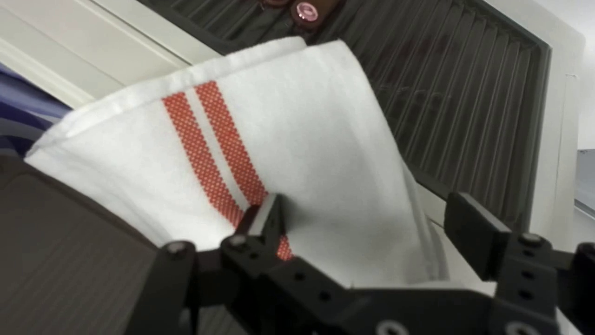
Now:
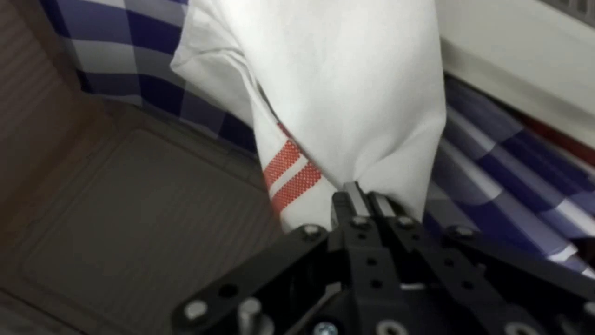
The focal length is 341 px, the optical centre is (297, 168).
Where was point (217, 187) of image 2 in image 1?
[105, 240]
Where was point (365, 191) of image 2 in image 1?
moved
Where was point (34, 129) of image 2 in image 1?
out of view
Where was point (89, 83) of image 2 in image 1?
out of view
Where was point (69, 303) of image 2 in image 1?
out of view
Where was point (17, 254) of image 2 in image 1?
out of view
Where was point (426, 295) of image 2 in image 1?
on the gripper
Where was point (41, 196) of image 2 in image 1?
out of view
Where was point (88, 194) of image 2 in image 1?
out of view
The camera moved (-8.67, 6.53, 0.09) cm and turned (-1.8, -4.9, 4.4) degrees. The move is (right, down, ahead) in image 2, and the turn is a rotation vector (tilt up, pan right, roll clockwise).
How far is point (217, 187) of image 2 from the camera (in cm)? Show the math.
In image 1: (105, 240)
Lens distortion: small
Corrected for the turn = (105, 240) rotated by (1.8, 4.9, -4.4) degrees = (148, 239)
Parallax in x = 148 - 217 = -69 px
Pixels from centre = 148 - 297 = -149 px
Depth = (focal length * move right - pixels from centre * move ahead) / parallax = (341 * (-8.67) - (-149) * 0.09) / (-69) = (-2956.47 - (-13.41)) / (-69) = -2943.06 / (-69) = 42.7 cm
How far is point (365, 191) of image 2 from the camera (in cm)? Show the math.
In image 1: it moved, so can't triangulate
Estimated depth ~ 15.6 cm
